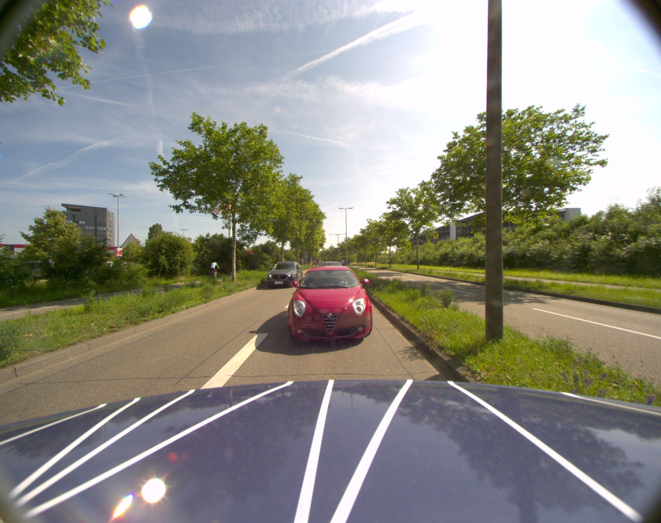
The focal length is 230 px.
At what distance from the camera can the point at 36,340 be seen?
4692 mm

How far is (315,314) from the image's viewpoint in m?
4.24

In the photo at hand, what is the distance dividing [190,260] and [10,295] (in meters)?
10.2

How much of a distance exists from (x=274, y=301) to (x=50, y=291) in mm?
11458

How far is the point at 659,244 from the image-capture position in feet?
52.1

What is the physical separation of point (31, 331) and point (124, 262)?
505 inches

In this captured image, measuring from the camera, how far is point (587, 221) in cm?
2468

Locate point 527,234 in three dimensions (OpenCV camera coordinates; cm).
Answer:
(2817, -428, 3346)

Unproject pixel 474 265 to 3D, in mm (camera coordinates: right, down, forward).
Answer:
(21866, 233, 35460)

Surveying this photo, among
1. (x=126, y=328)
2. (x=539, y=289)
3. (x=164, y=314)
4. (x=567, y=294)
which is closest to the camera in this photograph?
(x=126, y=328)

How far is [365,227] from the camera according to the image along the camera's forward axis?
62.5 m

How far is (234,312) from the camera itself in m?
8.01

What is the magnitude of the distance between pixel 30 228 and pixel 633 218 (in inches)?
2025

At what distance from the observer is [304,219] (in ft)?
95.0

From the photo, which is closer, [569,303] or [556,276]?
[569,303]

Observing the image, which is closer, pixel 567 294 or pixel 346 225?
pixel 567 294

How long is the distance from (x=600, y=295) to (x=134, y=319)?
16.5 m

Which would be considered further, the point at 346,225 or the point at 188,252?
the point at 346,225

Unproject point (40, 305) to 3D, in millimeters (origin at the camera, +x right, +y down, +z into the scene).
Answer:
(-12405, 1773, 9869)

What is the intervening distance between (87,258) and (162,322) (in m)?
11.9

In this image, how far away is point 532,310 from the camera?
25.4 ft

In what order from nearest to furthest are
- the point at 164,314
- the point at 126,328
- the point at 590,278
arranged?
the point at 126,328
the point at 164,314
the point at 590,278

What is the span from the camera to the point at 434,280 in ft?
63.0
